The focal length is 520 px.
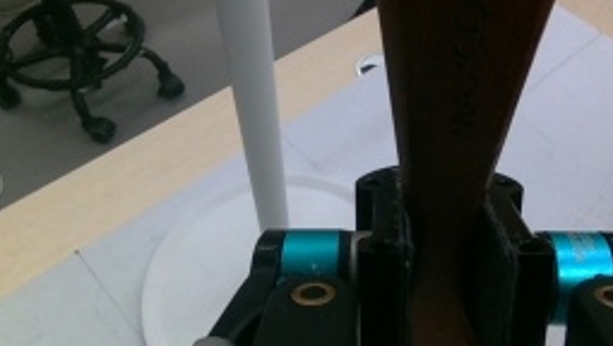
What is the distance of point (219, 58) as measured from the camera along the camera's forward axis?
151.8cm

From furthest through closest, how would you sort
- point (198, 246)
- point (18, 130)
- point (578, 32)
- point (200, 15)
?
1. point (200, 15)
2. point (18, 130)
3. point (578, 32)
4. point (198, 246)

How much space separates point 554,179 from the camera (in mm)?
472

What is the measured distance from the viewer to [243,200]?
0.456 metres

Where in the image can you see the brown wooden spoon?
(462, 68)

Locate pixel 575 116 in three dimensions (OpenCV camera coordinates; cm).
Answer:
(28.5, -6.0, 51.9)

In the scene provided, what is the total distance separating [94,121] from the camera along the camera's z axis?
1331 mm

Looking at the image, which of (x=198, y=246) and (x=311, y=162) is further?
(x=311, y=162)

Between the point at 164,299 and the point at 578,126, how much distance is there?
0.425 m

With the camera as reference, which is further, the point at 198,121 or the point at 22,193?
the point at 22,193

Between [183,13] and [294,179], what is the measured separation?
4.276 ft

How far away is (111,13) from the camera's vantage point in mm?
1415

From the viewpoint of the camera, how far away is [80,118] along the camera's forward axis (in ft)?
4.571

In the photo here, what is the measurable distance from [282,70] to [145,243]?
239mm

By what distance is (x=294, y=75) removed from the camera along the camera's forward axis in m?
0.572

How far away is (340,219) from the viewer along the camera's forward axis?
44.1cm

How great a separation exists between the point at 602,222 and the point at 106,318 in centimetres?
42.3

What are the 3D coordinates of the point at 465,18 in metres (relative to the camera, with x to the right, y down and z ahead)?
(0.019, -0.018, 0.060)
